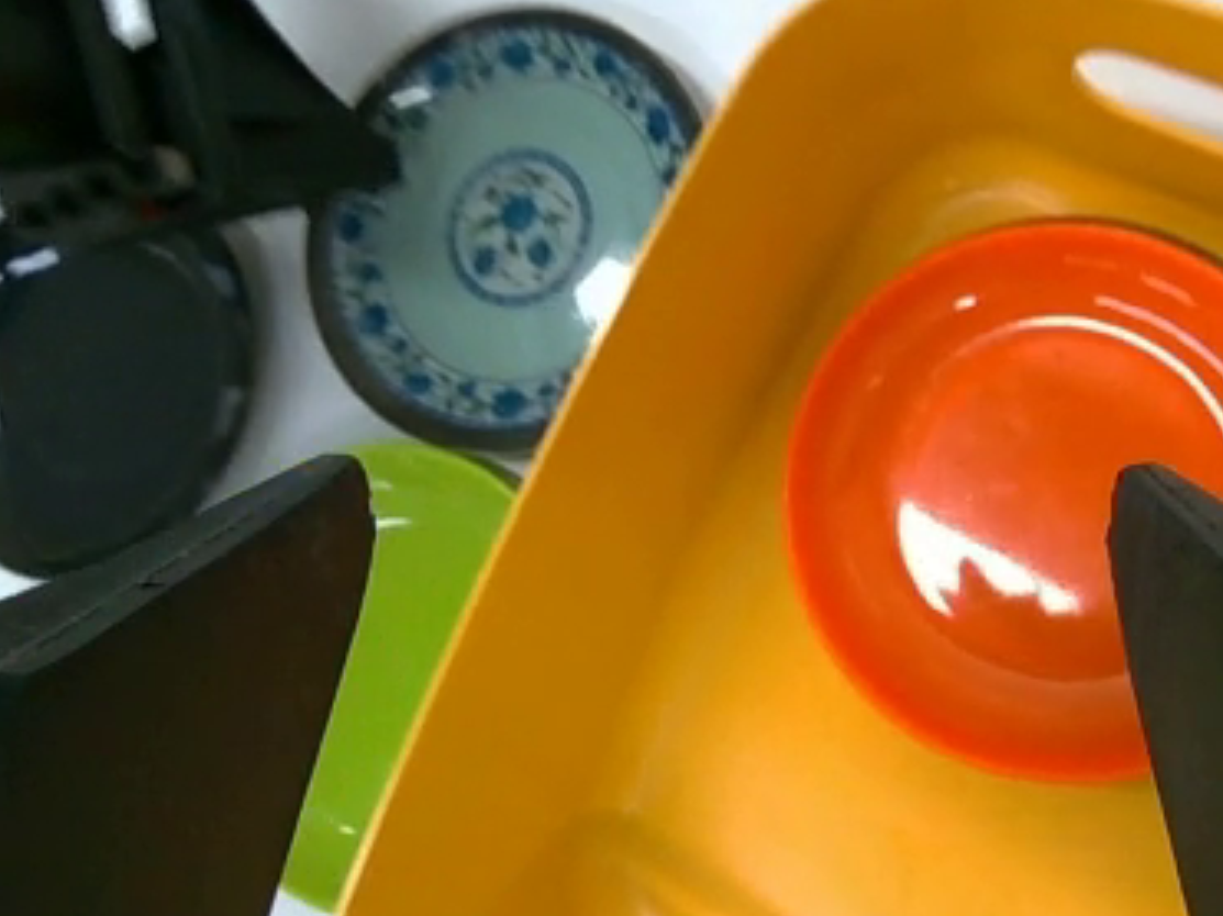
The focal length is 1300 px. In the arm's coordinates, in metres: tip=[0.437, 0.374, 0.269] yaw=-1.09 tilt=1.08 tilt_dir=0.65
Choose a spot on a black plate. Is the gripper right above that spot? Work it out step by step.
Black plate: pixel (84, 373)
Going straight down, the gripper lands at: (1005, 537)
Gap right in the image ≈ -0.336 m
Gap up in the image ≈ 0.059 m
Image right, in the arm's axes = (cos(yaw), sin(yaw)) = (cos(-1.09), sin(-1.09)) = (0.462, -0.887)
Image up, in the arm's axes = (-sin(yaw), cos(yaw)) = (0.887, 0.462)
Move = gap right · image right + gap up · image up = -0.336 · (0.462, -0.887) + 0.059 · (0.887, 0.462) = (-0.103, 0.325) m
New position = tip + move = (0.437, 0.374) + (-0.103, 0.325) = (0.334, 0.699) m
Distance to move = √((-0.103)² + 0.325²) = 0.341 m
Lined up (within 0.02 m)? 0.341 ≥ 0.02, so no
